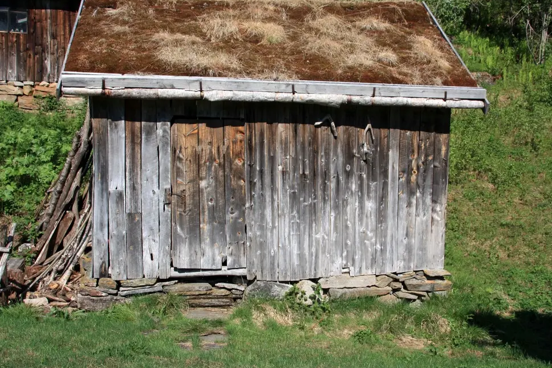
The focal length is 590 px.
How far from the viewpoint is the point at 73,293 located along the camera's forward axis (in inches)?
336

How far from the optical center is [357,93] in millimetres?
7924

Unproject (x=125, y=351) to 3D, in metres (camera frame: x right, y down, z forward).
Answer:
(-1.63, 1.80, 6.50)

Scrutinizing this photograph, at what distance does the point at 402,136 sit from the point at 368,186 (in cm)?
89

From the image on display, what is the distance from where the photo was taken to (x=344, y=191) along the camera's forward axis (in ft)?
27.8

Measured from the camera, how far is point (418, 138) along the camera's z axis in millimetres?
8604

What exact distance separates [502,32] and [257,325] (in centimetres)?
1817

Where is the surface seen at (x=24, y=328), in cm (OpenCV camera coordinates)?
(-302, 173, 722)

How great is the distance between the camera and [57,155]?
12082 millimetres

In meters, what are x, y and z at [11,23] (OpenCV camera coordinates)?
(-6.83, -4.14, 15.33)

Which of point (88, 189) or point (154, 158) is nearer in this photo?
point (154, 158)

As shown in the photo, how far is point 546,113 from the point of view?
16269 mm

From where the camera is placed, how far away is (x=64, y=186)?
968 cm

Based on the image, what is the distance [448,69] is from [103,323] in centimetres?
592

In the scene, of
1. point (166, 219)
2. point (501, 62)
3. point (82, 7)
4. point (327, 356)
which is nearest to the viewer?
point (327, 356)

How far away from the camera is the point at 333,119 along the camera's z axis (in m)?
8.31

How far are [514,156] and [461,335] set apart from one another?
7978mm

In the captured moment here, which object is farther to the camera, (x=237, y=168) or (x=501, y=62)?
(x=501, y=62)

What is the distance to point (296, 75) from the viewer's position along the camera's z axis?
8.01 metres

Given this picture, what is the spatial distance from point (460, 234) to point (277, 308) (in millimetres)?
4972

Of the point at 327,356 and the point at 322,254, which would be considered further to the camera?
the point at 322,254

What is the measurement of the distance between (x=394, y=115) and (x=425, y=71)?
0.78 m

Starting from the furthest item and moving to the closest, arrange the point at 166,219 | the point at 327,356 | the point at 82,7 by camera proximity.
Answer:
1. the point at 82,7
2. the point at 166,219
3. the point at 327,356
